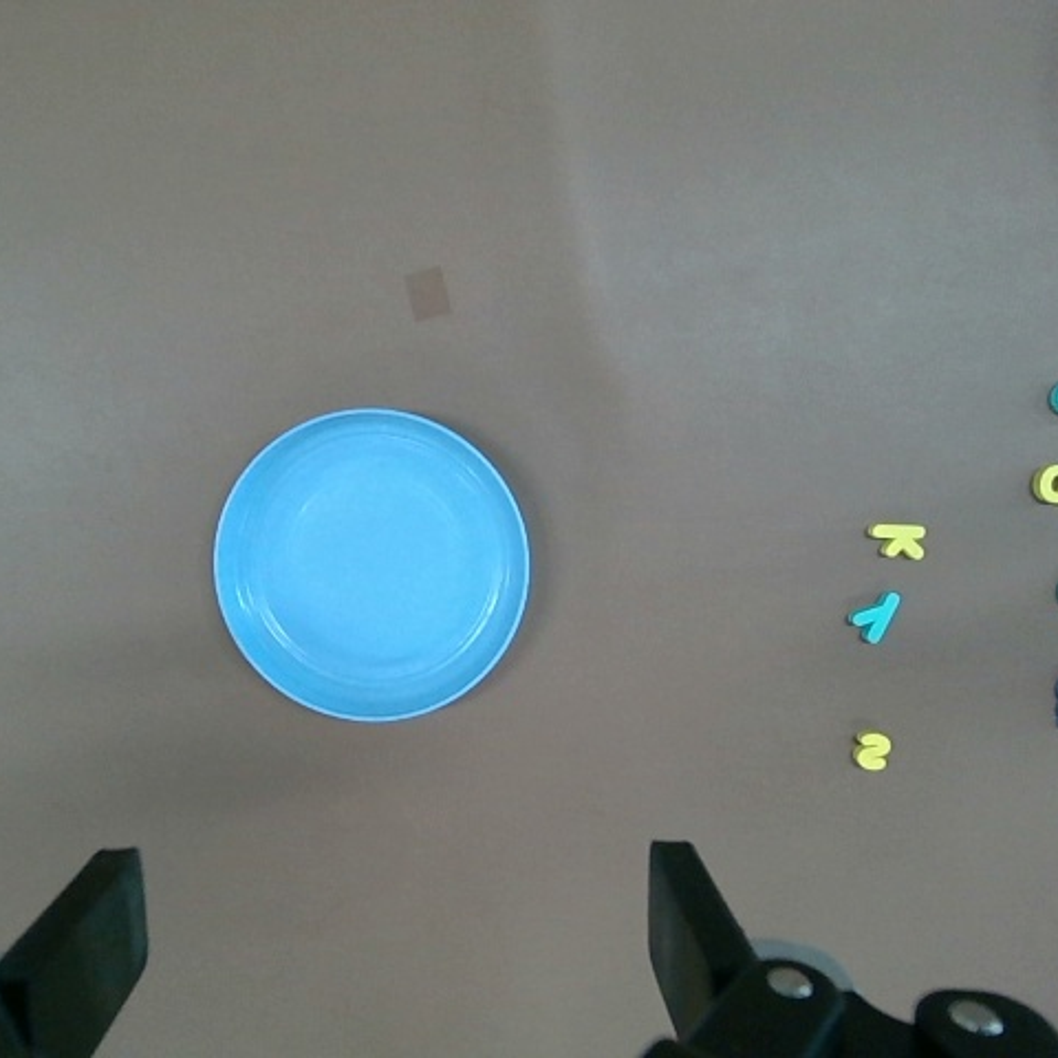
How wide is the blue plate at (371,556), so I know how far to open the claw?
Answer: 19.7 centimetres.
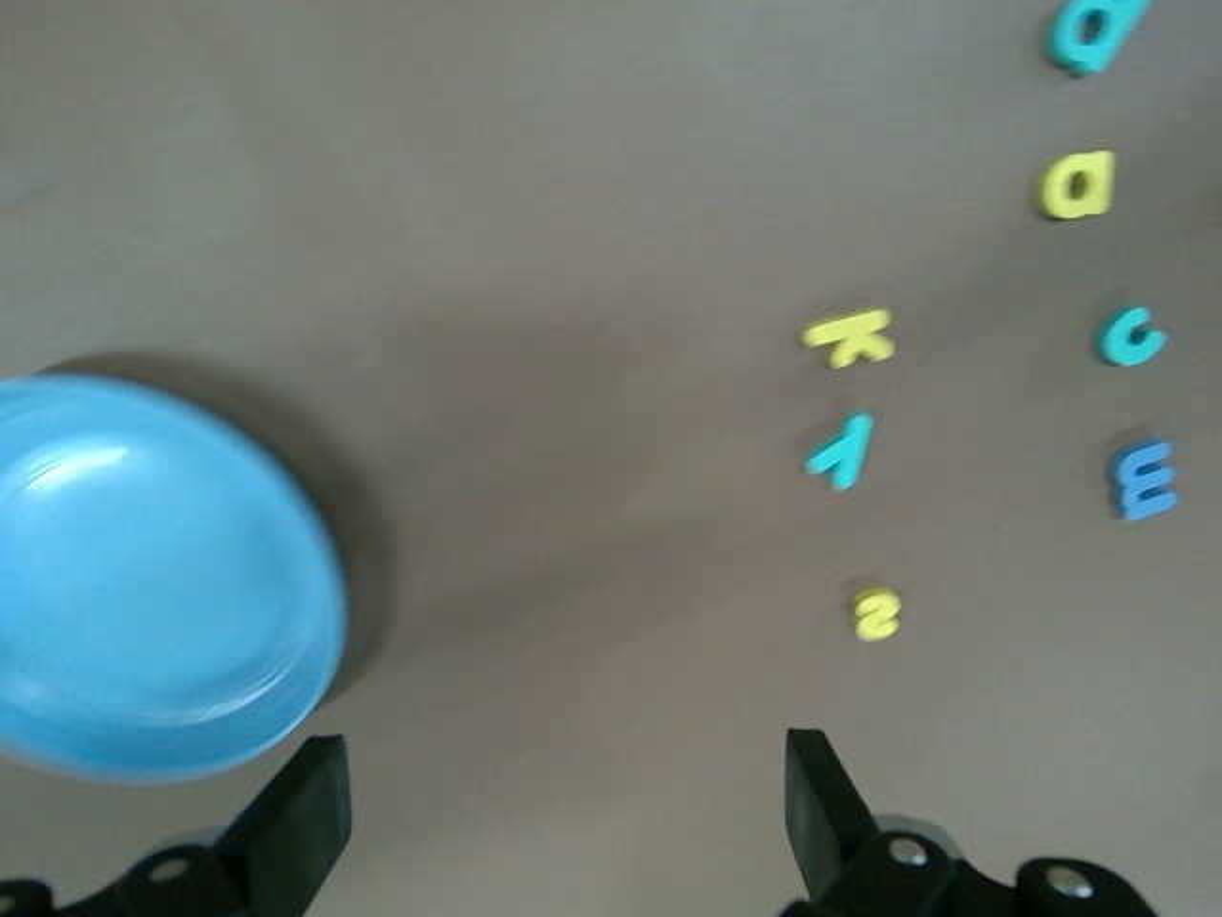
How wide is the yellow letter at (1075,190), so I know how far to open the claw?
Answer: 3.0 centimetres.
